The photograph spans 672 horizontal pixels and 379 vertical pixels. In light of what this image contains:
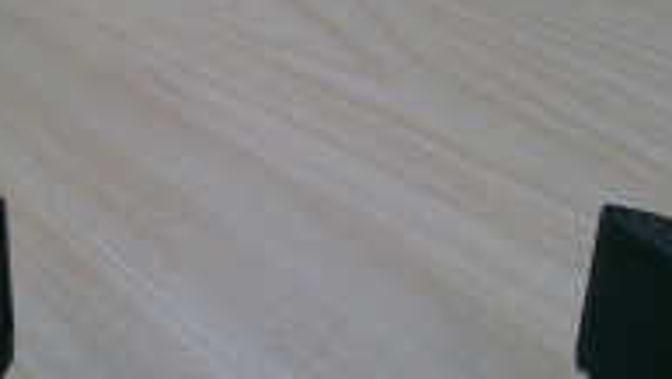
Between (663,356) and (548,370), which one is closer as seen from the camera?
(663,356)

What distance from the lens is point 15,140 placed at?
0.20 m

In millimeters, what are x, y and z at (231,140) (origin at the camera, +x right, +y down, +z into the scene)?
(-29, -13, 205)

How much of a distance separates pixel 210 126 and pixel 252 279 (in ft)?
0.17

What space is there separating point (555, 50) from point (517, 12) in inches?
0.83

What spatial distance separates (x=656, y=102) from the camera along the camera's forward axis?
23.1 cm

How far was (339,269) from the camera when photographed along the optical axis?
0.586 ft

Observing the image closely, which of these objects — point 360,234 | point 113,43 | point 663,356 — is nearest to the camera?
point 663,356

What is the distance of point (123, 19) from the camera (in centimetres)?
23.9

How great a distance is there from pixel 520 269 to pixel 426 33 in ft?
0.30

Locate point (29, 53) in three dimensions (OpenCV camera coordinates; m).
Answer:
(-0.095, -0.042, 0.223)

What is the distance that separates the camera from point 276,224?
18.6 centimetres

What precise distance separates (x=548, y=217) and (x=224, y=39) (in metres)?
0.11

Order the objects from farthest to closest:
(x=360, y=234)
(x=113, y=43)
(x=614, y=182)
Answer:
(x=113, y=43), (x=614, y=182), (x=360, y=234)

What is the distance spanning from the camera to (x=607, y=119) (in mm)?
224

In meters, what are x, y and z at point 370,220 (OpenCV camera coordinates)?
(0.008, 0.008, 0.190)

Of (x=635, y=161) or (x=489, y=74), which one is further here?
(x=489, y=74)

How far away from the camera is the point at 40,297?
164 mm

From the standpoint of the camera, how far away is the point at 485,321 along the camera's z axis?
6.81 inches

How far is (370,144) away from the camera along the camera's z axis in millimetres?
208

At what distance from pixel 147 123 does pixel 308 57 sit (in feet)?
0.18

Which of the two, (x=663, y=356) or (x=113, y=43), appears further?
(x=113, y=43)

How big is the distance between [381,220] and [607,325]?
0.09 metres
